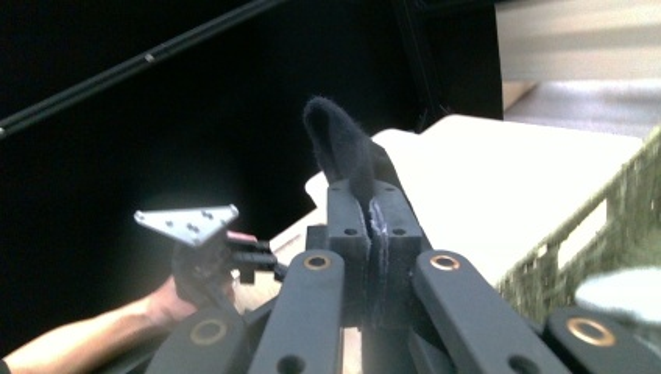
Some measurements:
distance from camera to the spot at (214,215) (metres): 0.4
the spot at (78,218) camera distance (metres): 1.1
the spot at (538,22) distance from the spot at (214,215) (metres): 1.6
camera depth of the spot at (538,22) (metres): 1.4
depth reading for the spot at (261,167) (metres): 1.4
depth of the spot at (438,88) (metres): 1.6
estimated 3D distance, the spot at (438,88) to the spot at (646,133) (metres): 0.8
